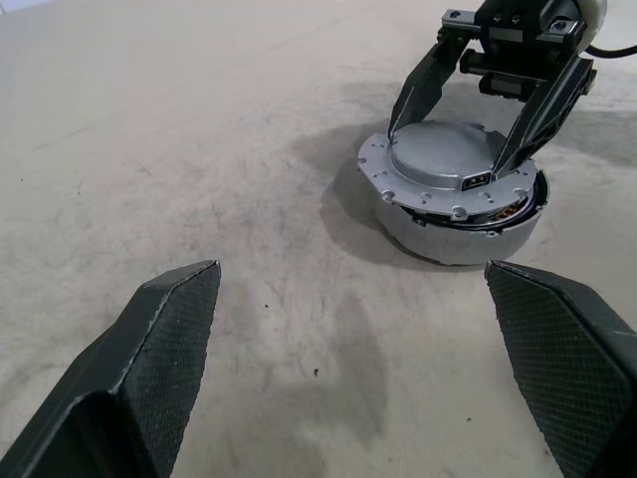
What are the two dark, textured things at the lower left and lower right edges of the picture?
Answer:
Gripper fingers
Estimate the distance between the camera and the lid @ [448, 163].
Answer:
19.6 centimetres
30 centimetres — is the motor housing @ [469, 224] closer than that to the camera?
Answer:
yes
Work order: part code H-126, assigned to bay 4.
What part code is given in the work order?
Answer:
H-126
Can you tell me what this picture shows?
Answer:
Seen between two dark gripper fingers, another black gripper grasps the grey cover of a round device, with some wiring visible in the gap beneath it.
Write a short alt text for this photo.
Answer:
A black robot gripper holds the silver top of a round metal device on a pale, scuffed surface.
